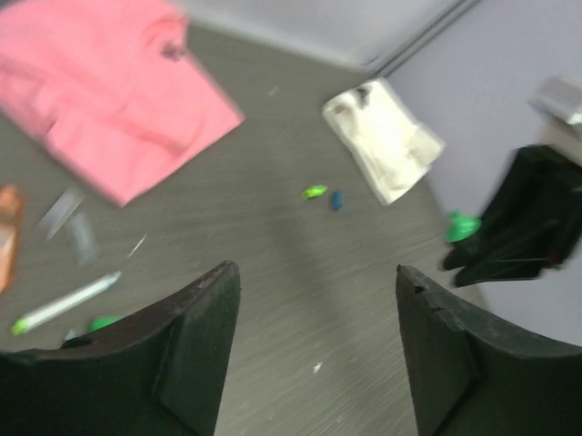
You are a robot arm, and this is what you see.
Between point (257, 58) and point (430, 46), the nearer to the camera turns out to be point (257, 58).
Between point (260, 325) and point (478, 57), the nearer to the camera turns out to be point (260, 325).
Between point (107, 97) and point (286, 172), the nearer to the camera turns out to be point (107, 97).
